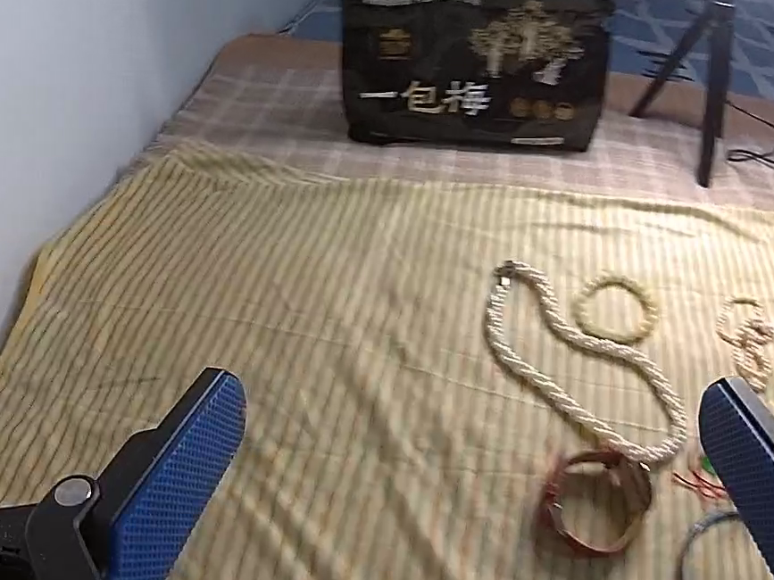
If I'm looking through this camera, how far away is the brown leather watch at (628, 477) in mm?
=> approx. 257 millimeters
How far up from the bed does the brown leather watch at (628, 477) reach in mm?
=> approx. 22 millimeters
